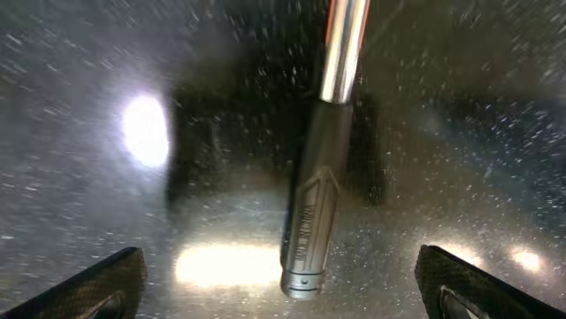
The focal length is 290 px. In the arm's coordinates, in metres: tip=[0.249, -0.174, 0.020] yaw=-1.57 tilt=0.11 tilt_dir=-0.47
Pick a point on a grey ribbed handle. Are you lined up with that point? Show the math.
Grey ribbed handle: pixel (311, 208)
Where the gripper would land: (280, 218)
Gap right in the image ≈ 0.011 m
Gap up in the image ≈ 0.009 m
Image right, in the arm's axes = (cos(yaw), sin(yaw)) = (cos(-1.57), sin(-1.57)) = (0.001, -1.000)
Image up, in the arm's axes = (-sin(yaw), cos(yaw)) = (1.000, 0.001)
Move = gap right × image right + gap up × image up = 0.011 × (0.001, -1.000) + 0.009 × (1.000, 0.001) = (0.009, -0.011) m
Target = tip + move = (0.249, -0.174) + (0.009, -0.011) = (0.258, -0.185) m
Distance to move = √(0.009² + (-0.011)²) = 0.014 m
Lined up (within 0.02 m)? 0.014 < 0.02, so yes
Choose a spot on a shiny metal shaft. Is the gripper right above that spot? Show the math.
Shiny metal shaft: pixel (344, 44)
Where the gripper would land: (280, 218)
Gap right in the image ≈ 0.018 m
Gap up in the image ≈ 0.066 m
Image right, in the arm's axes = (cos(yaw), sin(yaw)) = (cos(-1.57), sin(-1.57)) = (0.001, -1.000)
Image up, in the arm's axes = (-sin(yaw), cos(yaw)) = (1.000, 0.001)
Move = gap right × image right + gap up × image up = 0.018 × (0.001, -1.000) + 0.066 × (1.000, 0.001) = (0.066, -0.018) m
Target = tip + move = (0.249, -0.174) + (0.066, -0.018) = (0.315, -0.192) m
Distance to move = √(0.066² + (-0.018)²) = 0.068 m
Lined up (within 0.02 m)? 0.068 ≥ 0.02, so no
